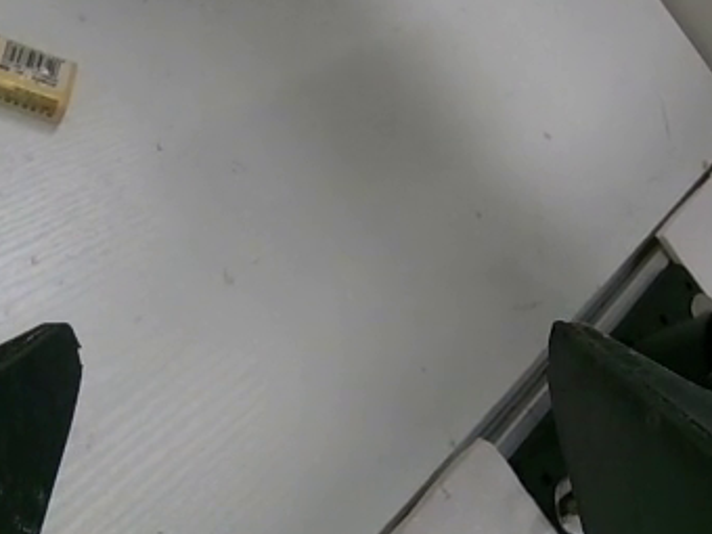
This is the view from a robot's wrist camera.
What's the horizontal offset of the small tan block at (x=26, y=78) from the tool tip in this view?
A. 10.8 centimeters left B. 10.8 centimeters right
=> A
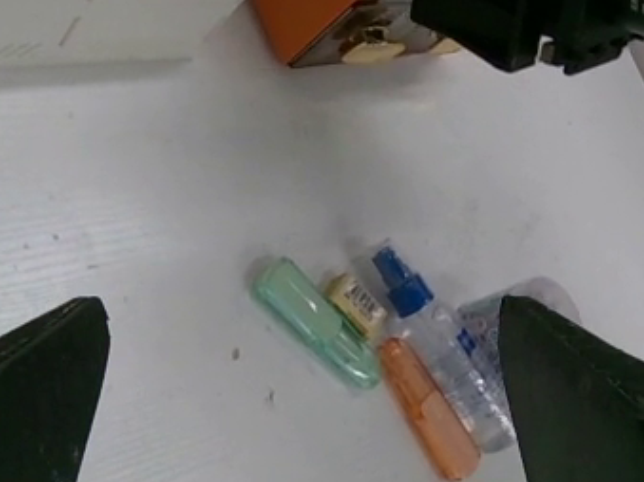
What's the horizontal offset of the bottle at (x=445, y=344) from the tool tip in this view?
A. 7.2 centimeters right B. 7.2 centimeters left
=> A
